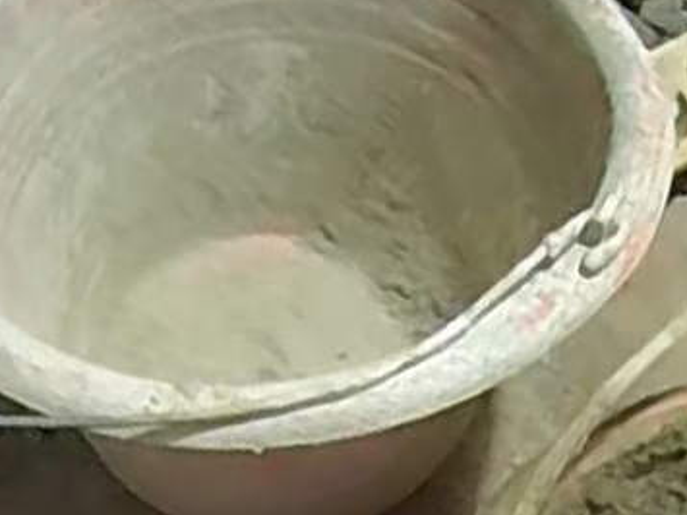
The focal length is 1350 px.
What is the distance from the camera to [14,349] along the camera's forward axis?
37.1 cm

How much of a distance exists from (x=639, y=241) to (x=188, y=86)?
0.23 meters

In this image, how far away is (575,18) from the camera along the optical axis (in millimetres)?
470

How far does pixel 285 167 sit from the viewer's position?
0.59 m

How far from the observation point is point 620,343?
2.007 feet

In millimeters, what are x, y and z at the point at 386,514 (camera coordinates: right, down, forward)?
(16, 100, 528)

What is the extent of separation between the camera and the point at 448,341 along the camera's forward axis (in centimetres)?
37.0

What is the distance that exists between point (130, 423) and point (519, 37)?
22.4cm

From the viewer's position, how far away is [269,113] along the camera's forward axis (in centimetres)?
57.4

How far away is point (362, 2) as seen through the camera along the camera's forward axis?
0.54 m

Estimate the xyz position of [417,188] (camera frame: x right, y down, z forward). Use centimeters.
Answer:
(3.1, -2.9, 57.7)

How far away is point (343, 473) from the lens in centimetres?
51.7

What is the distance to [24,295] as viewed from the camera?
0.50 meters

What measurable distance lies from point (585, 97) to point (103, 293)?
0.22 metres

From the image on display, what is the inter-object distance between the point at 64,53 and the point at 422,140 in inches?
5.97

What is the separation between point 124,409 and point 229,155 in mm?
238

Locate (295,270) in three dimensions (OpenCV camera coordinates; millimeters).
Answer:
(-22, 6, 606)

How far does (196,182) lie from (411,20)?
11.7 cm
